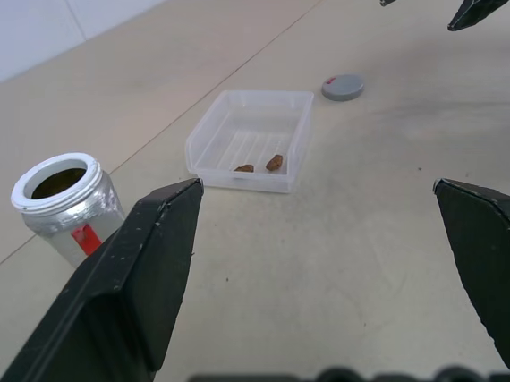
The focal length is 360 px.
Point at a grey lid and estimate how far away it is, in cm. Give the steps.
Location: (341, 88)
Edge pixels: (322, 87), (363, 87)
Size in pixels = 363 - 322 = 41 px
Physical size ≈ 4.8 cm
Depth = focal length · physical size / size in pixels = 360 · 4.8 / 41 = 42.1 cm
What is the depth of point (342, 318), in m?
0.220
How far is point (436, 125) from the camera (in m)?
0.356
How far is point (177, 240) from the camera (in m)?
0.080
